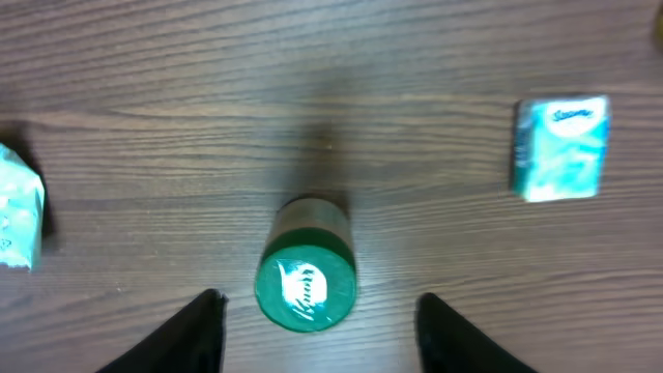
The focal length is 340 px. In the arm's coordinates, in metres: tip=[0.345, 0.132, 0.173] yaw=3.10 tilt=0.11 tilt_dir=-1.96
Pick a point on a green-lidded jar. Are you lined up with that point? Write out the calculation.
Green-lidded jar: pixel (307, 270)
Spot straight below the gripper: (321, 154)
Offset right in the picture: about -0.009 m
Offset up in the picture: about -0.045 m
Picture right, in the arm's axes = (cos(yaw), sin(yaw)) = (cos(3.10), sin(3.10)) = (-0.999, 0.042)
Picture up, in the arm's axes = (-sin(yaw), cos(yaw)) = (-0.042, -0.999)
Move = offset right * picture right + offset up * picture up = -0.009 * (-0.999, 0.042) + (-0.045) * (-0.042, -0.999) = (0.011, 0.045) m
New position = tip + move = (0.345, 0.132) + (0.011, 0.045) = (0.356, 0.177) m
Length of the move = sqrt(0.011^2 + 0.045^2) = 0.046 m
Lined up (within 0.02 m)? 0.046 >= 0.02, so no
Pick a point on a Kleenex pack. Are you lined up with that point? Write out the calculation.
Kleenex pack: pixel (563, 128)
Spot straight below the gripper: (321, 154)
Offset right in the picture: about 0.170 m
Offset up in the picture: about 0.025 m
Picture right, in the arm's axes = (cos(yaw), sin(yaw)) = (cos(3.10), sin(3.10)) = (-0.999, 0.042)
Picture up, in the arm's axes = (-sin(yaw), cos(yaw)) = (-0.042, -0.999)
Move = offset right * picture right + offset up * picture up = 0.170 * (-0.999, 0.042) + 0.025 * (-0.042, -0.999) = (-0.171, -0.018) m
New position = tip + move = (0.345, 0.132) + (-0.171, -0.018) = (0.174, 0.114) m
Length of the move = sqrt((-0.171)^2 + (-0.018)^2) = 0.172 m
Lined up (within 0.02 m)? 0.172 >= 0.02, so no
